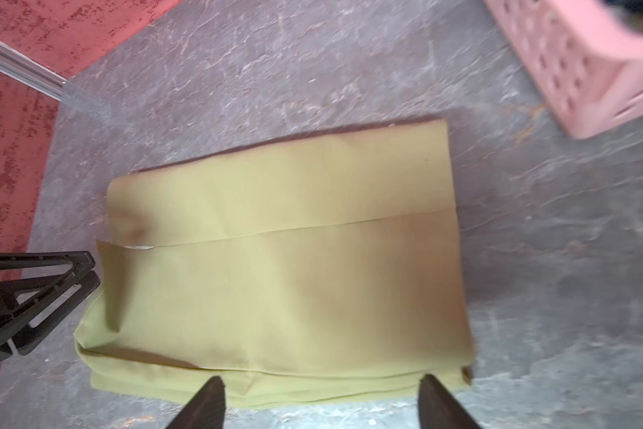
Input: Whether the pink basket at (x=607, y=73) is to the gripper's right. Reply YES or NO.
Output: YES
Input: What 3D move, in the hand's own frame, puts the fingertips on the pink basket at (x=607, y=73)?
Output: right by 0.118 metres; up by 0.092 metres; forward by 0.068 metres
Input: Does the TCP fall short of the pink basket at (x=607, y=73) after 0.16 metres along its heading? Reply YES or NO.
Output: NO
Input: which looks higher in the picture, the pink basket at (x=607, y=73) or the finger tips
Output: the pink basket at (x=607, y=73)
